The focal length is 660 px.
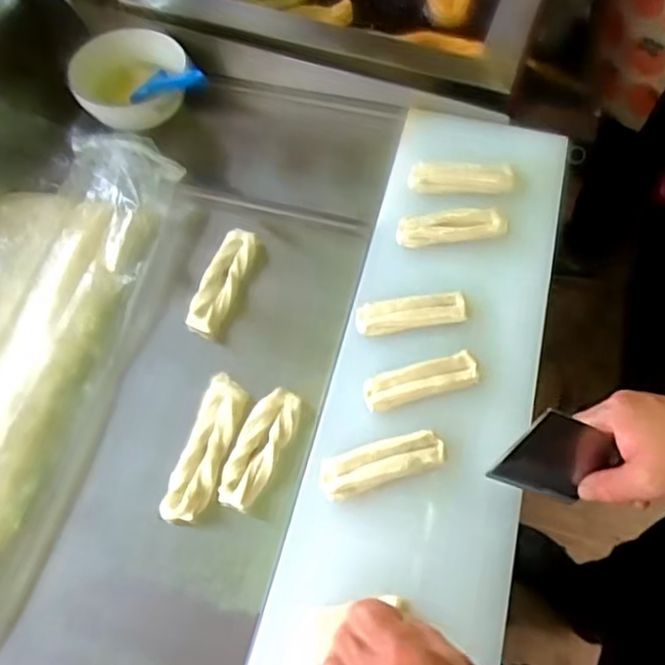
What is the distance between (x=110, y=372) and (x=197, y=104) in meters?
0.39

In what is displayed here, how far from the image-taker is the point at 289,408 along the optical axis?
0.59 metres

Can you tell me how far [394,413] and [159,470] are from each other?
0.22 metres

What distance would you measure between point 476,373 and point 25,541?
1.350 feet

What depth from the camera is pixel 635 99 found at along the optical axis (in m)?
1.25

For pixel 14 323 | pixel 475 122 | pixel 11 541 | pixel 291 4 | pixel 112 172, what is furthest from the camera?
pixel 291 4

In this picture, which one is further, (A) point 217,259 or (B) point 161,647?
(A) point 217,259

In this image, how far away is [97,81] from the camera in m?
0.78

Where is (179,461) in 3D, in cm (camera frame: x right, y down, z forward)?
(-13.3, 11.2, 57.4)

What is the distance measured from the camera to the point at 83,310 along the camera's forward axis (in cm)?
62.0

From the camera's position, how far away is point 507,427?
0.61 metres

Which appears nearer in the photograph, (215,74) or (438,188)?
(438,188)

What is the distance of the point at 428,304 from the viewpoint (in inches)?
24.85

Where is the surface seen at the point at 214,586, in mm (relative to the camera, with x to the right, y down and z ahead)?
(-101, 217, 564)

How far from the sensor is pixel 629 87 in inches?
48.57

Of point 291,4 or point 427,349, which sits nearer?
point 427,349

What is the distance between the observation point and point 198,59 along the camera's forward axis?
2.588 feet

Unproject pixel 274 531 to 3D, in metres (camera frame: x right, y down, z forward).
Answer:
(-0.052, 0.177, 0.588)

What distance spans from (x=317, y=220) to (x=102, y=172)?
0.23 m

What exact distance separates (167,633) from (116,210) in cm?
40.8

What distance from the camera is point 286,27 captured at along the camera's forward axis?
879mm

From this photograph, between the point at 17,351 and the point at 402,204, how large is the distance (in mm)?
409

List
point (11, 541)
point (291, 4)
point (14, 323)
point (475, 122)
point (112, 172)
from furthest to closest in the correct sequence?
point (291, 4) > point (475, 122) > point (112, 172) > point (14, 323) > point (11, 541)
